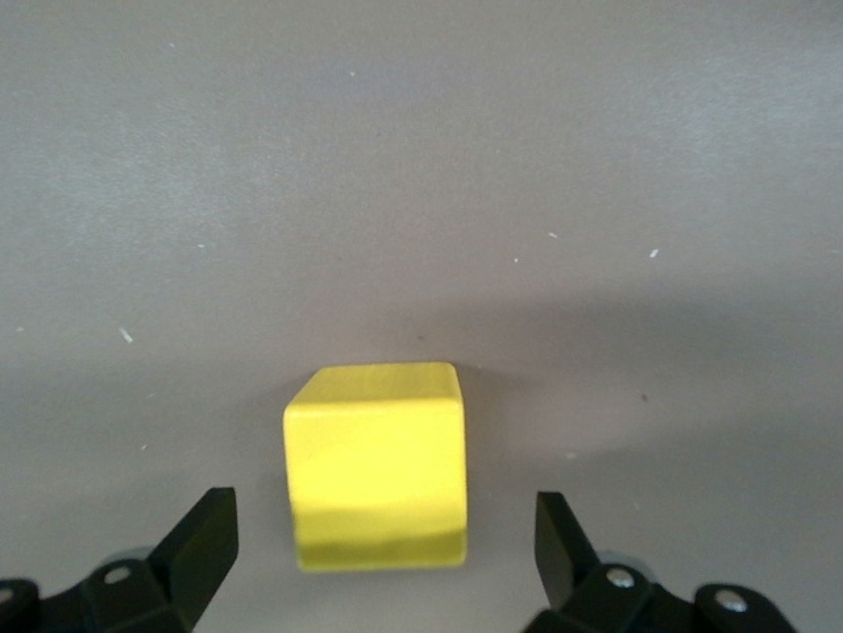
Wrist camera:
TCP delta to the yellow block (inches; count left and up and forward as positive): [0.1, 1.2, -0.8]
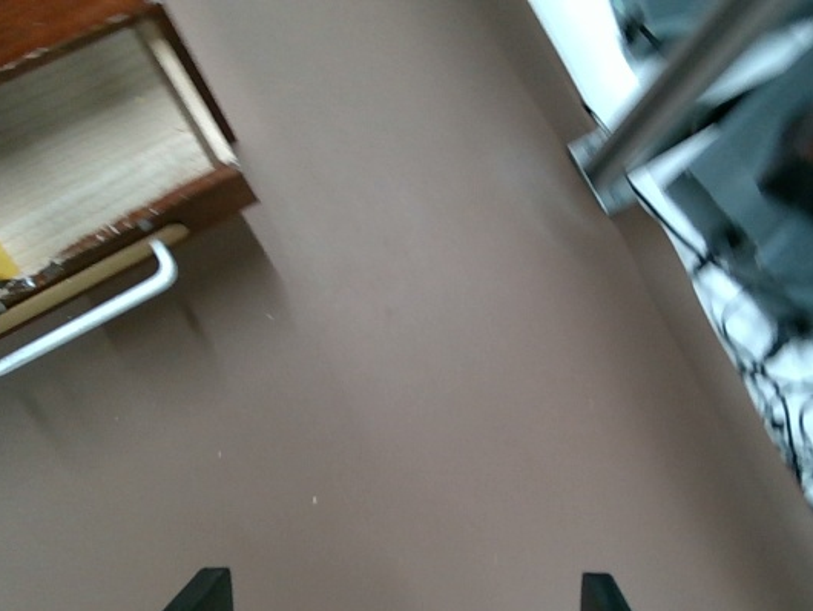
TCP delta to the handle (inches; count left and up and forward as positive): [7.8, 3.8, 11.3]
